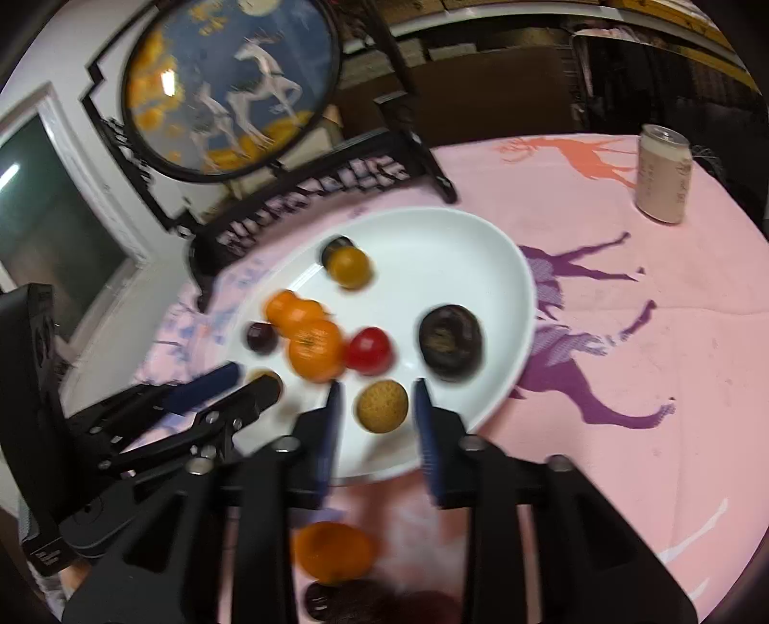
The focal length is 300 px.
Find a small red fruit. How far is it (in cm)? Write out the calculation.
Pixel: (369, 352)
Opposite edges: (370, 327), (370, 375)
Apparent size = 375 - 327 = 48 px
True size ~ 3.1 cm
Depth = focal length * true size / apparent size = 300 * 3.1 / 48 = 19.4 cm
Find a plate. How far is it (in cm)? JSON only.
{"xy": [431, 256], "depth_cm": 25.6}
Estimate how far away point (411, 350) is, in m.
0.203
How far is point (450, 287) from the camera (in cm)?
22.8
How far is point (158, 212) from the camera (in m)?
0.332
